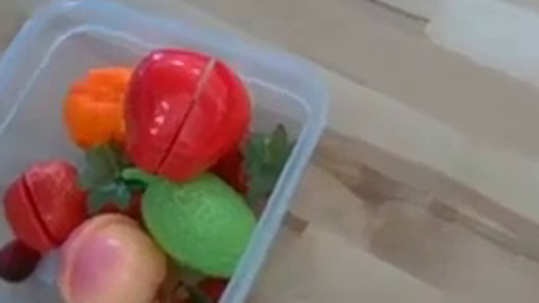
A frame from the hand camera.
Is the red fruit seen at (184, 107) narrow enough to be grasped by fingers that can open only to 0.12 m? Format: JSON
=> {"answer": true}
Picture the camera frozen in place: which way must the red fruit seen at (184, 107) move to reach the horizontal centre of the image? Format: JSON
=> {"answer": "right"}
